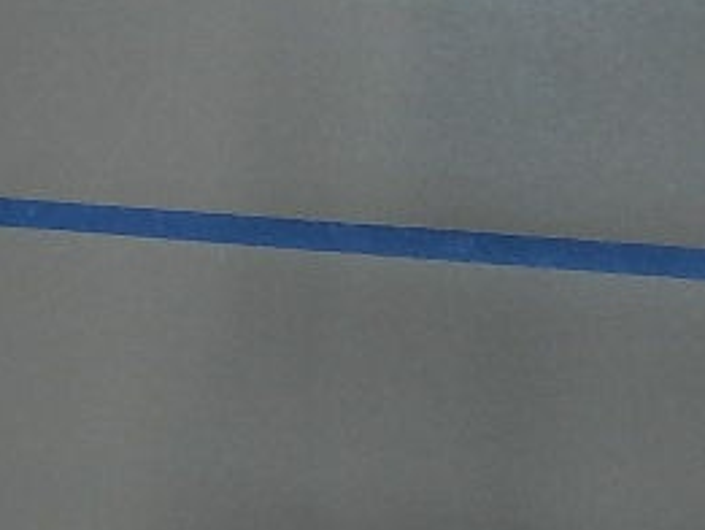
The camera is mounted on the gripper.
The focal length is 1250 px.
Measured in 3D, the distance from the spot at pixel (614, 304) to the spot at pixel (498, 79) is 8.3cm.
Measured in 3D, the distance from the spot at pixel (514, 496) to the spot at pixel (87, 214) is 17.0cm.
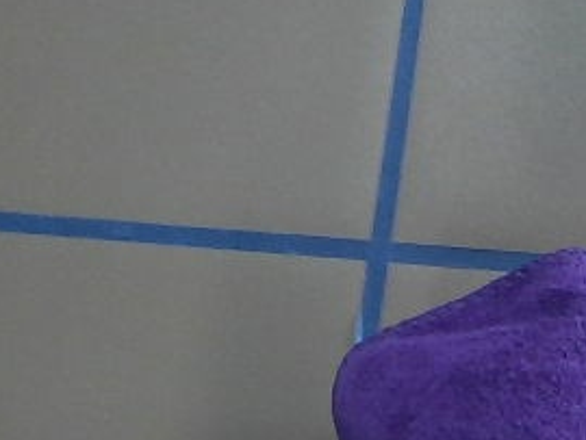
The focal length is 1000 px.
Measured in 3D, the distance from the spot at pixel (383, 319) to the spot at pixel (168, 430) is 10.5cm.
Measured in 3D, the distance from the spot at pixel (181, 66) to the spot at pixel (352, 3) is 8.9cm.
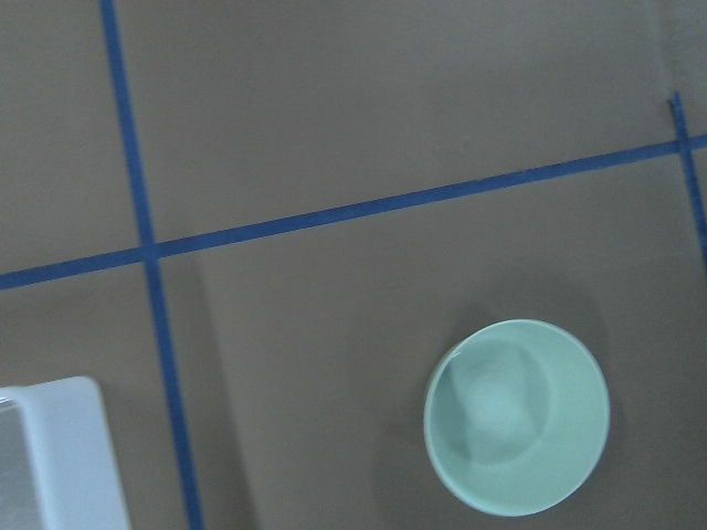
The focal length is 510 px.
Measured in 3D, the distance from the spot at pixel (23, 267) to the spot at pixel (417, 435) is 28.1cm.
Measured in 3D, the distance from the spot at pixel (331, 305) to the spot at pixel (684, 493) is 29.4cm.
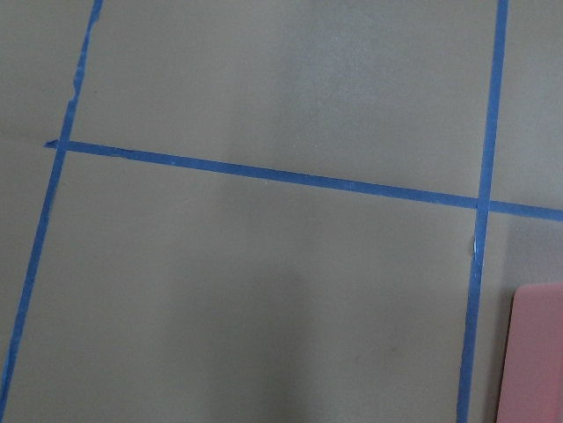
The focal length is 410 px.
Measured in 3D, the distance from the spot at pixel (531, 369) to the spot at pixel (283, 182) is 24.6cm.
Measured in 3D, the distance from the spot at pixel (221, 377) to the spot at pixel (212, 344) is 3.0cm.
